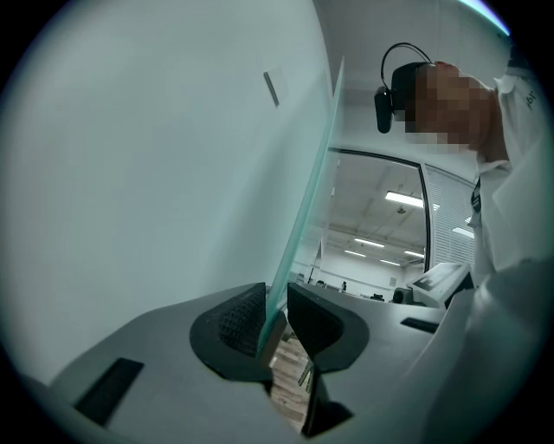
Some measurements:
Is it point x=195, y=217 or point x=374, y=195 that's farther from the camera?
Point x=374, y=195
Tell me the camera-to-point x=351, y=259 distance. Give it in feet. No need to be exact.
20ft
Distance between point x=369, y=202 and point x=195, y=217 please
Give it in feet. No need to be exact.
15ft
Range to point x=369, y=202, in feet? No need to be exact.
11ft
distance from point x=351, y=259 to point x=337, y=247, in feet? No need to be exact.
3ft
